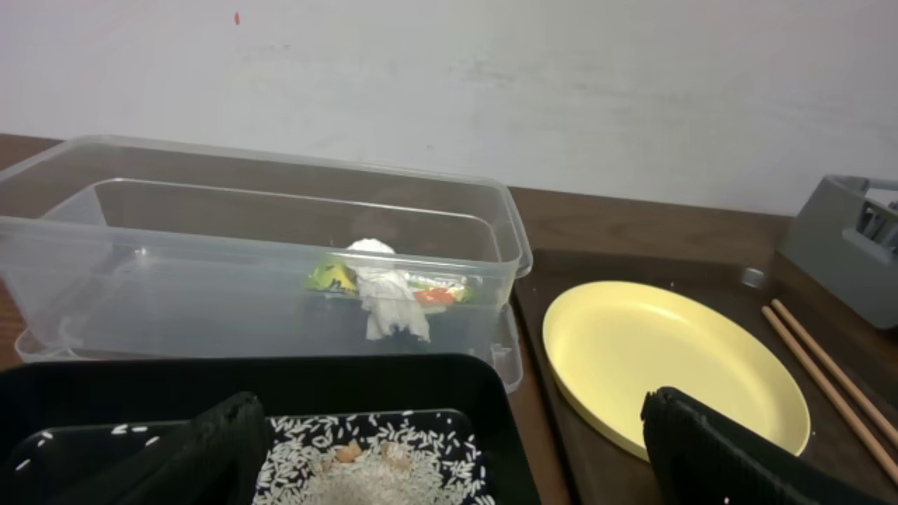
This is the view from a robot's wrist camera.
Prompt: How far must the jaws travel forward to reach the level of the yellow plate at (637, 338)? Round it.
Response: Roughly 23 cm

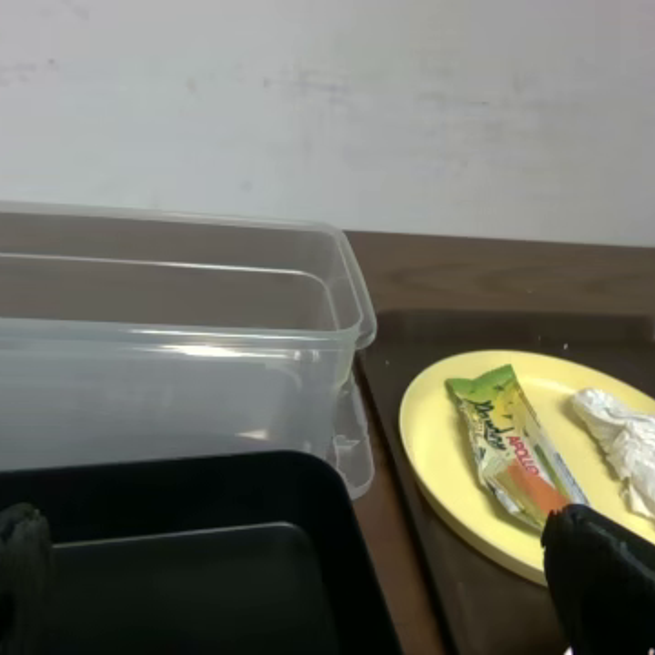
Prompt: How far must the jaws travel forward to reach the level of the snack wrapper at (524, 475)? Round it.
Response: Roughly 18 cm

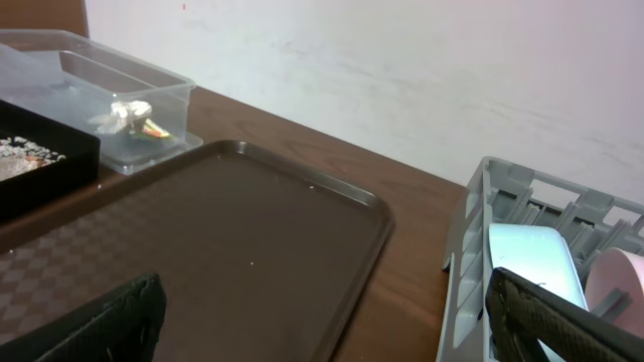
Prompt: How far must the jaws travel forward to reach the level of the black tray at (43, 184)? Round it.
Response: Roughly 23 cm

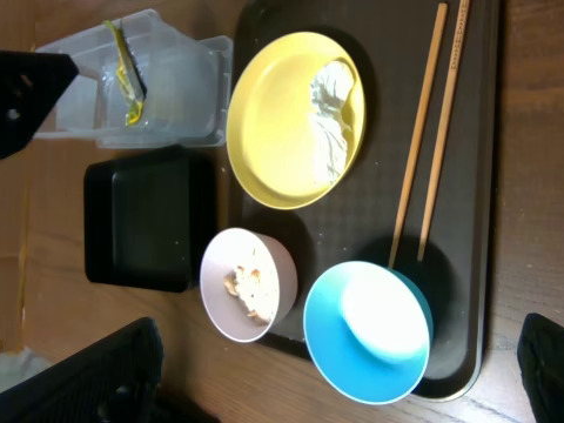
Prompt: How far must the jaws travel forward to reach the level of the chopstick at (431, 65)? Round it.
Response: Roughly 28 cm

